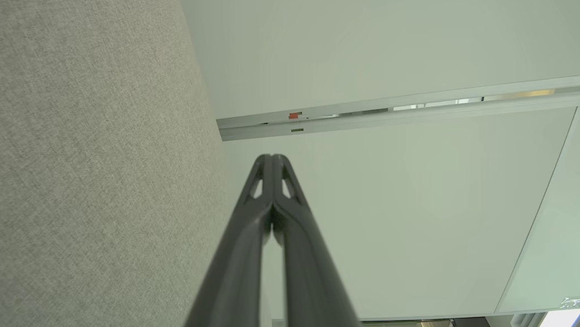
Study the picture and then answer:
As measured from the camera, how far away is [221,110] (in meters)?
0.751

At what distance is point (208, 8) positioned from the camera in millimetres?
610

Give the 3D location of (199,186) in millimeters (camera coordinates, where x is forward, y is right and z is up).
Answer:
(331, -112, -28)

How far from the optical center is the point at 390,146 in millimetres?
810

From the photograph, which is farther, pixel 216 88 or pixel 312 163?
pixel 312 163

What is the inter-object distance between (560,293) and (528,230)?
44.0 centimetres

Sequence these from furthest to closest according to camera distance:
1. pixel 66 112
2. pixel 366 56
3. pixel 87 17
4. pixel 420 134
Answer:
1. pixel 420 134
2. pixel 366 56
3. pixel 87 17
4. pixel 66 112

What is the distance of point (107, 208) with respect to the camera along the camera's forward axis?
0.182 m

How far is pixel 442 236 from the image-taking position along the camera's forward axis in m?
0.990

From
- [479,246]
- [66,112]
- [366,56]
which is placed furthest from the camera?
[479,246]

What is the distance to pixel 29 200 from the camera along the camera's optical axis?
0.428 feet

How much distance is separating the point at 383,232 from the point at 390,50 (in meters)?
0.610

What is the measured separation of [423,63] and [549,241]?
82.9cm

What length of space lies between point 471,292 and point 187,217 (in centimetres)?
127.8

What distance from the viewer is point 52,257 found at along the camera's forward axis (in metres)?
0.142

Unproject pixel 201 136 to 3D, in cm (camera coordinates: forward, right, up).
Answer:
(35.4, -11.7, 3.7)

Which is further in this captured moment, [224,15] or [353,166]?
[353,166]

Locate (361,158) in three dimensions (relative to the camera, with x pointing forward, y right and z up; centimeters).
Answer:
(83.4, 21.3, 1.6)

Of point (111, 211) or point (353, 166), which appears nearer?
point (111, 211)

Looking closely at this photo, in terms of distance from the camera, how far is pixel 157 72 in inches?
10.23

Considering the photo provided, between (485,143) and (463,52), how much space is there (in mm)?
278

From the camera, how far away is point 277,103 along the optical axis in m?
0.740

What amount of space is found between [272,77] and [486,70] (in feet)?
1.731
